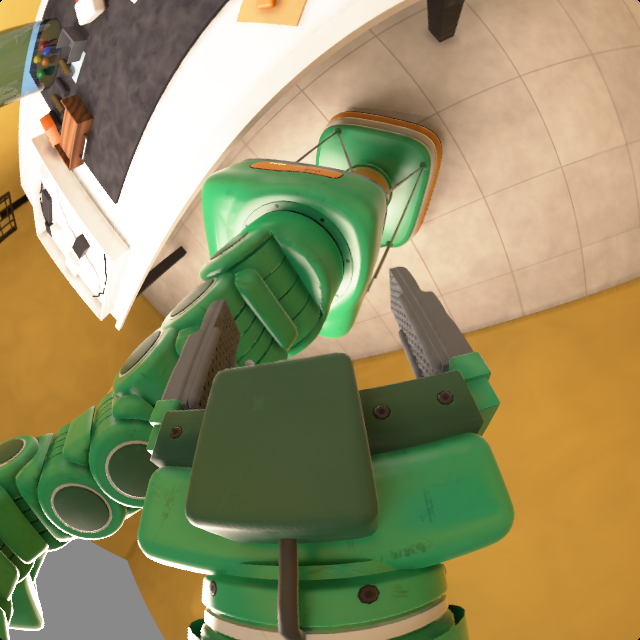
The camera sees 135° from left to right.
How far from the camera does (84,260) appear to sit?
1046 mm

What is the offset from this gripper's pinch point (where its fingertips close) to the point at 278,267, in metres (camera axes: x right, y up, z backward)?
(-0.041, 0.050, -0.147)

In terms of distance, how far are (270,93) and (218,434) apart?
0.500 metres

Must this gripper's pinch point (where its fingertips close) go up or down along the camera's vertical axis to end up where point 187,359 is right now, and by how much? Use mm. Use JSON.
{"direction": "down", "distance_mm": 28}

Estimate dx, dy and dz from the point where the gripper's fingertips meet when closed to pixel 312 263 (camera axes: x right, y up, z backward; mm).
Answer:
(-3, 57, -161)

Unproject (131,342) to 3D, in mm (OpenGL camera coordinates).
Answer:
(-1942, -232, -2331)

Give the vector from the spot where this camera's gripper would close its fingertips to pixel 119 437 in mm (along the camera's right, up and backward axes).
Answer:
(-163, -109, -12)

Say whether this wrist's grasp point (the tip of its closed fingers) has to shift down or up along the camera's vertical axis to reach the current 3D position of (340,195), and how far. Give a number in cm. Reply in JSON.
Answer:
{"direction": "up", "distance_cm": 15.3}

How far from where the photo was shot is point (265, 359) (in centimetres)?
28.2

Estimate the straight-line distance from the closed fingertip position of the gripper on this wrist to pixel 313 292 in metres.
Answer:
0.187

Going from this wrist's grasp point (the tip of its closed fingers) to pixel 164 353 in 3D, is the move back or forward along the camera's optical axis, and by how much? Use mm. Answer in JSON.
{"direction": "forward", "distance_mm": 51}

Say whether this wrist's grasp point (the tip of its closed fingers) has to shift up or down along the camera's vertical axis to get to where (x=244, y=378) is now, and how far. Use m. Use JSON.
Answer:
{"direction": "down", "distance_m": 0.022}

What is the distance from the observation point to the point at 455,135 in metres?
0.798

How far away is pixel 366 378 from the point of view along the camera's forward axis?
1709mm

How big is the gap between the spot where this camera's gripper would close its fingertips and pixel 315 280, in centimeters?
17.8

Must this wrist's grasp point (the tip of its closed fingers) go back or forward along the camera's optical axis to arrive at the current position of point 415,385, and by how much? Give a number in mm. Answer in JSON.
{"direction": "back", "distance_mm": 87}

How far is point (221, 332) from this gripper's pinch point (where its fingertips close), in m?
0.053

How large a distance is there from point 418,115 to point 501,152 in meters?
0.361

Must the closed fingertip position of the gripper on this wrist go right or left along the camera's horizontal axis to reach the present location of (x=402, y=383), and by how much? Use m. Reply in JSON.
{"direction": "right", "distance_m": 0.029}

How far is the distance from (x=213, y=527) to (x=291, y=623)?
0.067 feet
